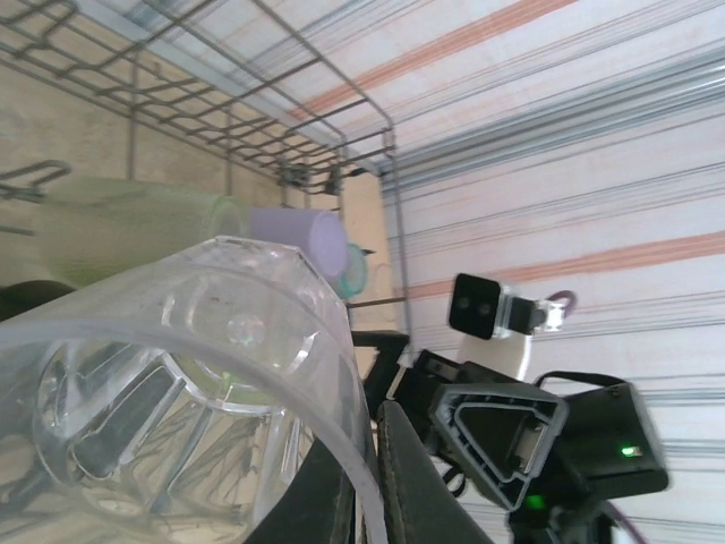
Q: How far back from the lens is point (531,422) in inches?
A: 9.3 inches
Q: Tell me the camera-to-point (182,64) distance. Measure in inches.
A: 19.9 inches
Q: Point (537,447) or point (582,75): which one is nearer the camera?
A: Point (537,447)
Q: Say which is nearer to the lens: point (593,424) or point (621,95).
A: Point (593,424)
